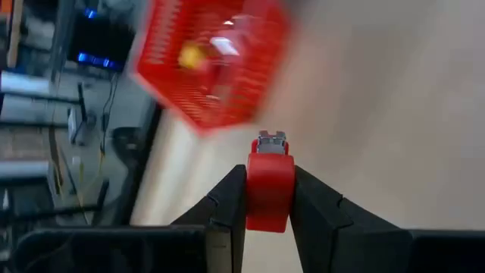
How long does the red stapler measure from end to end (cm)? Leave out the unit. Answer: 4.0
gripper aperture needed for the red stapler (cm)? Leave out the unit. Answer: 1.7
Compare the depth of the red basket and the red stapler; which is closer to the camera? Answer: red stapler
